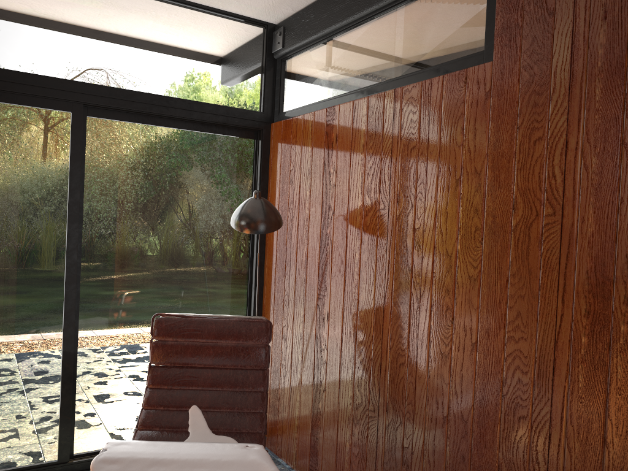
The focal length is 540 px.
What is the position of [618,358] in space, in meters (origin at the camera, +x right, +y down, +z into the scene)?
(0.85, 0.34, 1.52)

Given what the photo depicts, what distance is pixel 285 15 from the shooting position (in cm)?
319

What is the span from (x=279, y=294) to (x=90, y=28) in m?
1.75

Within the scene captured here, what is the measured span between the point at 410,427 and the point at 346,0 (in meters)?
2.02

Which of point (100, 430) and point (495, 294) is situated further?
point (100, 430)

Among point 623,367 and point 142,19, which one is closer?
point 623,367

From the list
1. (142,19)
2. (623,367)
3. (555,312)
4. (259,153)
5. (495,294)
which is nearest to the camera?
(623,367)

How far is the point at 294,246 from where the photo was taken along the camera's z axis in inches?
121

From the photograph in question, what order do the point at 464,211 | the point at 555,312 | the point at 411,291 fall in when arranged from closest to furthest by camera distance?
the point at 555,312 → the point at 464,211 → the point at 411,291

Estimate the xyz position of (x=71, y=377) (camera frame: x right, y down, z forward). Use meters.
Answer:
(-1.26, 0.74, 2.83)

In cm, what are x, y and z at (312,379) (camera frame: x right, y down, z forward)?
(-1, 76, 287)

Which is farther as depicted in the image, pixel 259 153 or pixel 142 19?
pixel 259 153

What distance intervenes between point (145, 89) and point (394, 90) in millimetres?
1409

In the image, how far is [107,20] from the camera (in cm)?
285

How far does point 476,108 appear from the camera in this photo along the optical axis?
199 centimetres

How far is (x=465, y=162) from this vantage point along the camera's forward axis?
2.02 meters

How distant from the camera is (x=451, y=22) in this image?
215 centimetres

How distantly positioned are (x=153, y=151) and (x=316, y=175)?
36.9 inches

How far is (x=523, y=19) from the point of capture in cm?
183

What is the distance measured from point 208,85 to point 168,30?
36cm

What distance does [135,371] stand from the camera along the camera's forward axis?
3048mm

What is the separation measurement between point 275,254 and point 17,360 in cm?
145

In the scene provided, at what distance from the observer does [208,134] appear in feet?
10.5
